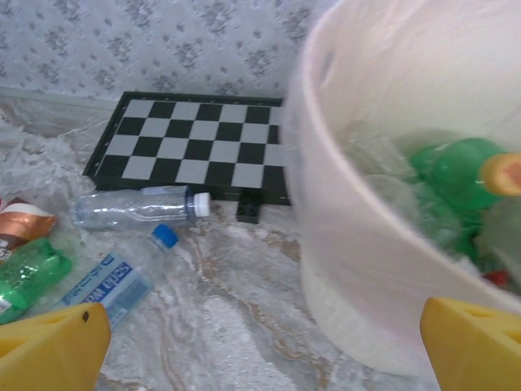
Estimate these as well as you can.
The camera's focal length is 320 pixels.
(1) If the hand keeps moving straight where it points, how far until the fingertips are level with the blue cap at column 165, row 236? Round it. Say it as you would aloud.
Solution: Twenty-seven centimetres
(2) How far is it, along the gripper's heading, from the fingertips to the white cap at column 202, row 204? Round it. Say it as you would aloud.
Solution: Thirty centimetres
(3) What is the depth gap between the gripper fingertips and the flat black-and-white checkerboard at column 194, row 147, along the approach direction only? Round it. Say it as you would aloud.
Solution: Thirty-nine centimetres
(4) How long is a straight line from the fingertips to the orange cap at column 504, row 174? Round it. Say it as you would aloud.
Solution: Twenty centimetres
